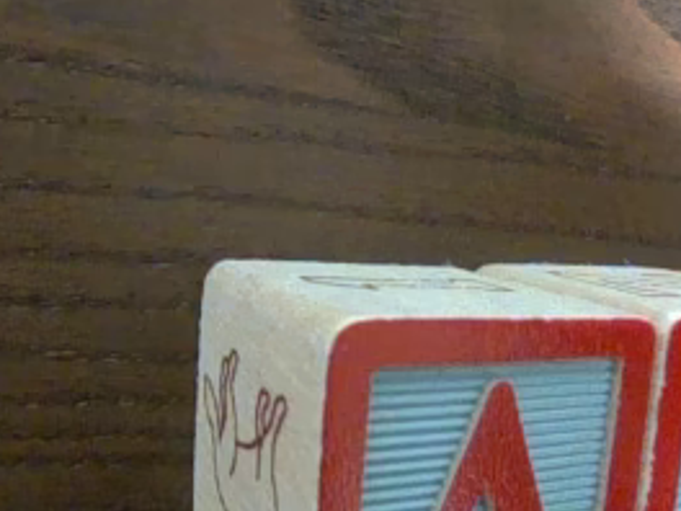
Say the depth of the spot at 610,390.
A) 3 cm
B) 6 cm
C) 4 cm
B)
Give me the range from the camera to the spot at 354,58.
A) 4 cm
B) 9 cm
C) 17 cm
B)
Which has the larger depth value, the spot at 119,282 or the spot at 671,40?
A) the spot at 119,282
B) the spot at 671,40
B)
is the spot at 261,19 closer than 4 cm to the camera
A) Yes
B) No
B)
